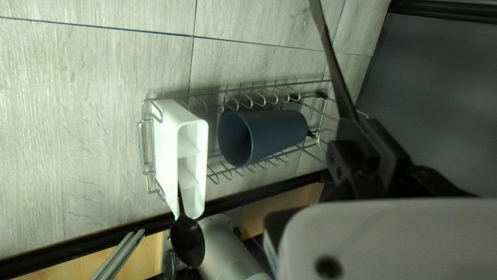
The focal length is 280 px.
> The dark spoon at [187, 237] to the dark blue cup at [260, 136], how far?
It comes to 17.5 cm.
> What's the span of the dark blue cup at [260, 136] along its longest direction?
I make the dark blue cup at [260, 136] about 15.8 cm.
> Not the length, the width: how wide is the dark blue cup at [260, 136]?
Somewhere near 7.8 cm.
